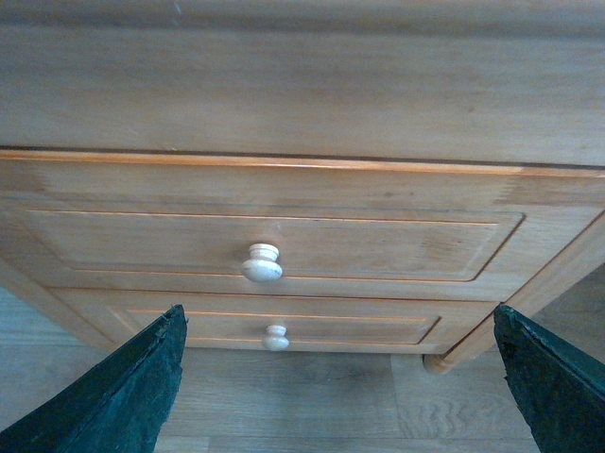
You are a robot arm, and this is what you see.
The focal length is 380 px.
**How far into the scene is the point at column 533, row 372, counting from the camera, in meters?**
0.083 meters

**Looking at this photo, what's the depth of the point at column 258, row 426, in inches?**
18.7 inches

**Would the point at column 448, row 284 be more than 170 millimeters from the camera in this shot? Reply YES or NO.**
YES

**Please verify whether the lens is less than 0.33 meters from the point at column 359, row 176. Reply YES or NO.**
YES

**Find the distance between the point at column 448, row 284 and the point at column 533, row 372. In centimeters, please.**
19.4 centimeters

